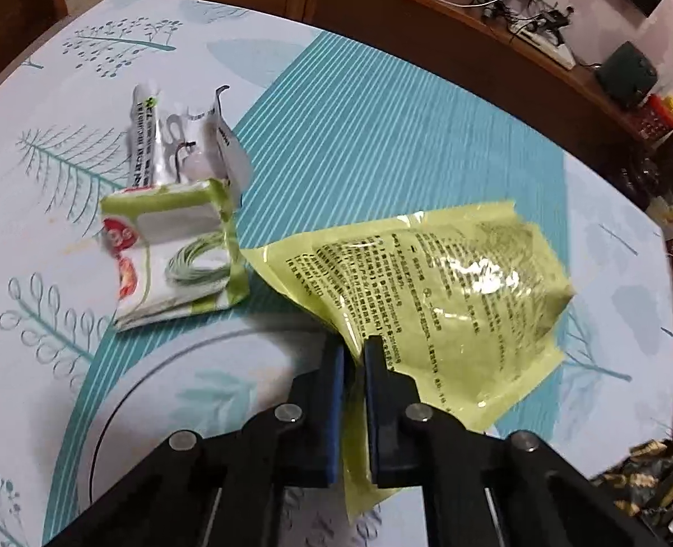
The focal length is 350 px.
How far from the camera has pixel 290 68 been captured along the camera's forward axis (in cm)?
17.5

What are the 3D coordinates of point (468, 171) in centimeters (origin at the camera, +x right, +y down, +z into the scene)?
(7.3, -5.6, 17.6)

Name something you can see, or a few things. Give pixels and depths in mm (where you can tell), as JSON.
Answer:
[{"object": "crumpled white wrapper", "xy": [180, 141], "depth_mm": 145}, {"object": "yellow-green plastic wrapper", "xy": [437, 292]}, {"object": "green-and-white tissue pack", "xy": [177, 259], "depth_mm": 122}]

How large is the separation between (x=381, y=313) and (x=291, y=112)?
0.382ft

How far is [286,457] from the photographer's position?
6.6 cm

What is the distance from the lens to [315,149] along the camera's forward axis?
0.517 ft

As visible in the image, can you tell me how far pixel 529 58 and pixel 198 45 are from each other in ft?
5.043

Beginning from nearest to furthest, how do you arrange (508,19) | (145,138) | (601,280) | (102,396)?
(102,396) → (145,138) → (601,280) → (508,19)

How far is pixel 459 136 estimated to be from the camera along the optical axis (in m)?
0.186

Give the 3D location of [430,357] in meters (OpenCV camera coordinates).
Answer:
(0.030, 0.027, 0.106)

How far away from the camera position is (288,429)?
72 millimetres

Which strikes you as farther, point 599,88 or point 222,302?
point 599,88

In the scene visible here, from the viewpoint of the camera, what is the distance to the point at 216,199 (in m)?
0.128

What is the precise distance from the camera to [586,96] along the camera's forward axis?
1.142 m

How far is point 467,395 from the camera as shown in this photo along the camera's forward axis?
0.112m

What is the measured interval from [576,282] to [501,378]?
0.100 m

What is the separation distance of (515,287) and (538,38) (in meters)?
1.692

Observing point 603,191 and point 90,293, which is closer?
point 90,293
